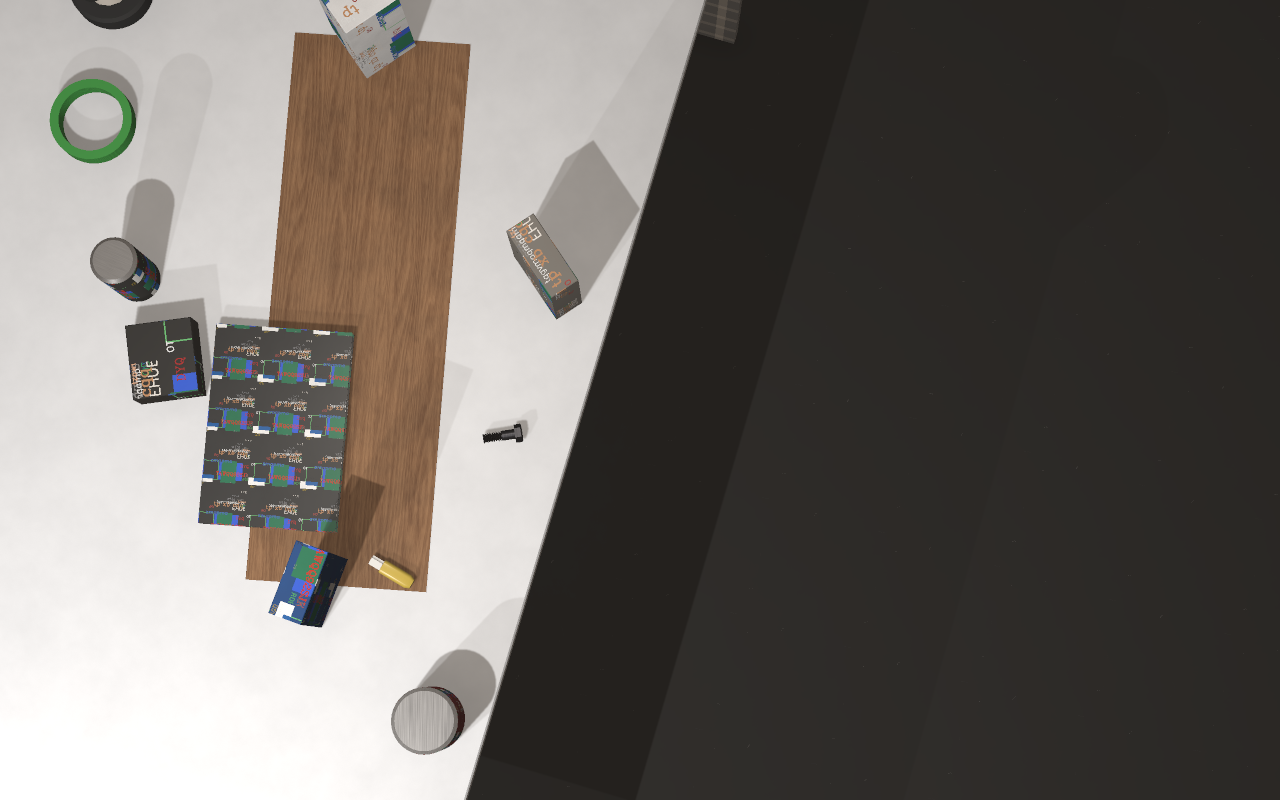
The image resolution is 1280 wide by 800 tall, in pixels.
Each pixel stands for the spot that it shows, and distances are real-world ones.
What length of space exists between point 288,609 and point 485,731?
29.6 centimetres

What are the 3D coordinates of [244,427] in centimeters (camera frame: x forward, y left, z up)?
(265.0, 45.9, -3.2)

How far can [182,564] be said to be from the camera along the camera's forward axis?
8.691 ft

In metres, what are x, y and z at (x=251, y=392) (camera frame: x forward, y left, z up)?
(2.655, 0.451, 0.009)

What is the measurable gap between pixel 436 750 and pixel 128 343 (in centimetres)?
59.2

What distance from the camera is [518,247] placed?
2.53 m

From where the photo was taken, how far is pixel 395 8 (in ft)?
8.37

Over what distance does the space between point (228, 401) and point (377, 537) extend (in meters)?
0.23

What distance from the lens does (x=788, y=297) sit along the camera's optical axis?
3.63m

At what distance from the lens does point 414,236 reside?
2.69 m

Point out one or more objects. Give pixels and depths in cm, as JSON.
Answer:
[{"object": "bolt", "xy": [505, 435], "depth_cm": 265.1}]

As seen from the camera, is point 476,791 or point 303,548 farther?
point 476,791

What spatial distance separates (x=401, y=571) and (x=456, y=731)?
0.702 feet

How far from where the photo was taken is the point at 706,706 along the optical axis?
355.4cm

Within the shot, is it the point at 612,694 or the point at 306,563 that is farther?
the point at 612,694

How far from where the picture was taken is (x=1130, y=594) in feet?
11.72

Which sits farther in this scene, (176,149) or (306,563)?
(176,149)

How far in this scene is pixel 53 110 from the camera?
2.69 meters
